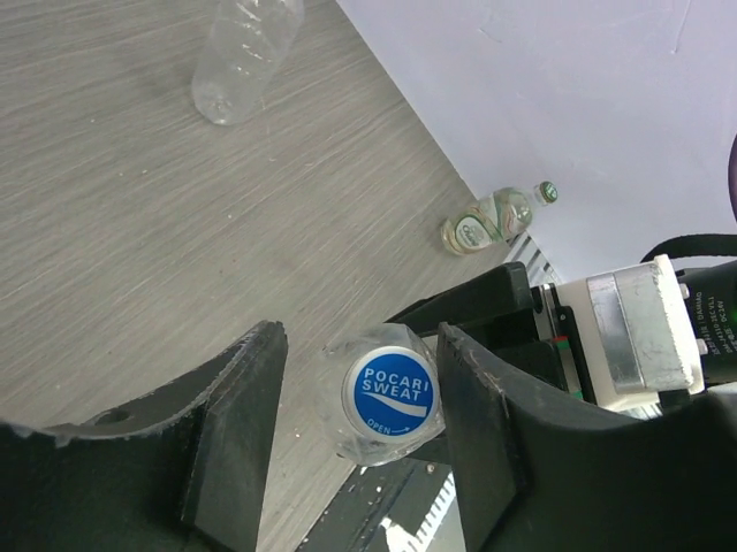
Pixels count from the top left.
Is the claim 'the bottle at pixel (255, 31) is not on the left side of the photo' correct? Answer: No.
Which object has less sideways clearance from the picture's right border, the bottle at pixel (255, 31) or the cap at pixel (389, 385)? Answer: The cap.
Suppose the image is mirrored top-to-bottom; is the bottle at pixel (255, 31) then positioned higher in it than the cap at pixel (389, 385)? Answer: No.
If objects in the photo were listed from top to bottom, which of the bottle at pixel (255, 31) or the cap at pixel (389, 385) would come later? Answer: The cap.
